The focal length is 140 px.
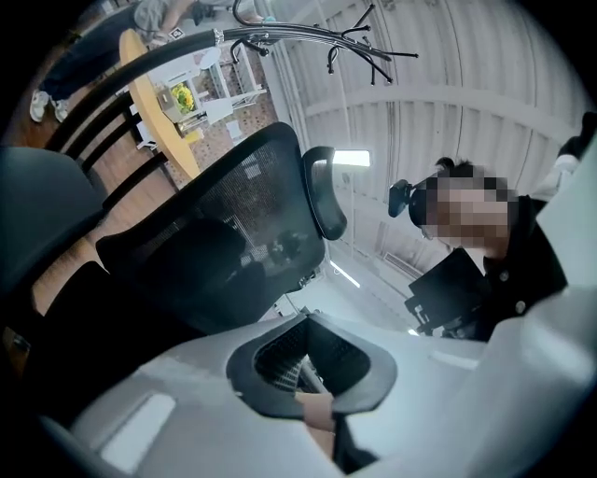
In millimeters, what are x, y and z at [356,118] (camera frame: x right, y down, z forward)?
(733, -1632, 1444)

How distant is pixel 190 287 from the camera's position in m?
0.227

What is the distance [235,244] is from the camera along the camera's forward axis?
0.903ft

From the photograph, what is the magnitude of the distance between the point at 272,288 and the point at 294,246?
13.9 cm

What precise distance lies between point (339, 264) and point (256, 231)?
3628 mm

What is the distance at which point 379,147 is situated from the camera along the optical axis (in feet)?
4.858

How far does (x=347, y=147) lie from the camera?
171.8 centimetres

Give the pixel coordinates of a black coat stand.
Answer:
(344, 41)

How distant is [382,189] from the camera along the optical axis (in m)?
1.807

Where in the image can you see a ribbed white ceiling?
(465, 113)

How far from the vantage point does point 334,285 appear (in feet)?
12.890

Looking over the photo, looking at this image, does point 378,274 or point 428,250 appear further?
point 378,274

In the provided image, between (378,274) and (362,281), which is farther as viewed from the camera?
(362,281)

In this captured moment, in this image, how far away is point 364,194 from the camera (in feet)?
6.986

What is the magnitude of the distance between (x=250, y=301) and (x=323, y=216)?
32.5cm

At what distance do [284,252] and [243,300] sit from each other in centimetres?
16.3

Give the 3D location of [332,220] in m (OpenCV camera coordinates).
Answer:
(0.104, -0.068, 0.460)

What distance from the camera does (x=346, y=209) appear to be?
2.498 metres

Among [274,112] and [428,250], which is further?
[274,112]
